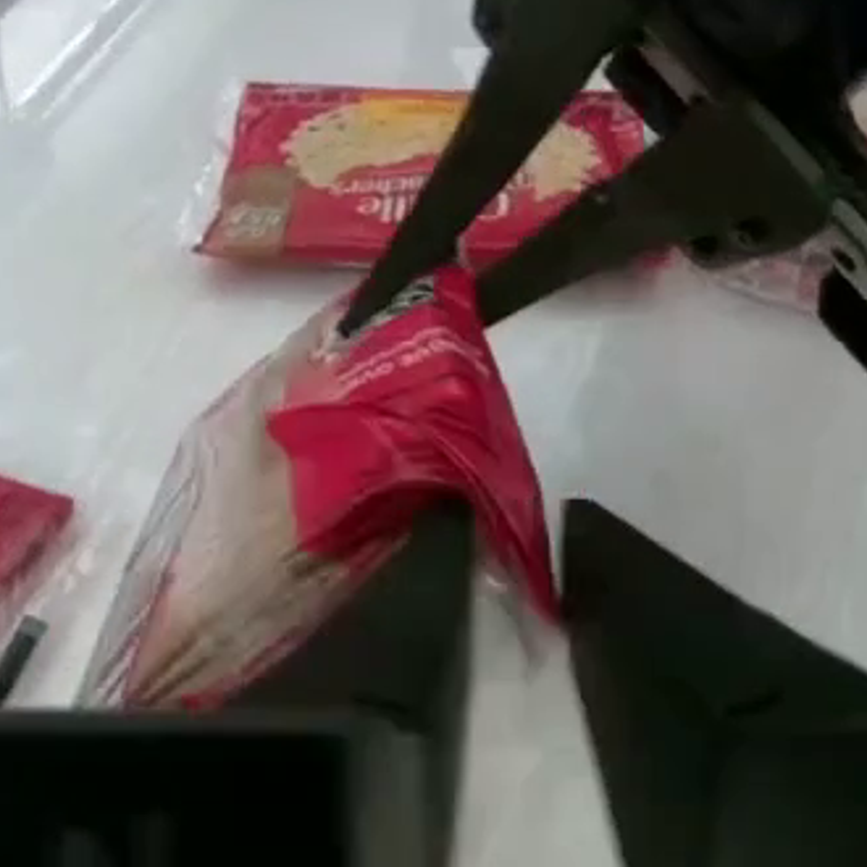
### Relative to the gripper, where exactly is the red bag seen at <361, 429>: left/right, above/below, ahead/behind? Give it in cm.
The move is 2.2 cm left, 0.9 cm up and 1.9 cm forward.

